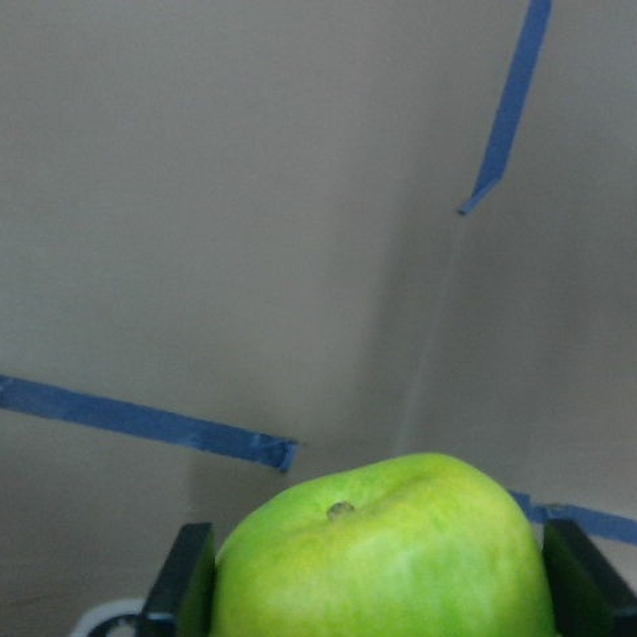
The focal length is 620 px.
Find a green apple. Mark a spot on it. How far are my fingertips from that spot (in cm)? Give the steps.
Where the fingertips would meet: pixel (375, 541), depth ~ 16.0 cm
Green apple: pixel (413, 544), depth ~ 12.4 cm
Forward = object depth - fingertip depth = 12.4 - 16.0 = -3.6 cm
Right of the fingertips ~ 0.5 cm
Down from the fingertips ~ -1.2 cm
Straight-line distance = sqrt(forward**2 + right**2 + down**2) = sqrt((-3.6)**2 + 0.5**2 + (-1.2)**2) = 3.8 cm
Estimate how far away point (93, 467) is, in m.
0.194
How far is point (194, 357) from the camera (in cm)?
20.1
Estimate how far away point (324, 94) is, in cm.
21.0
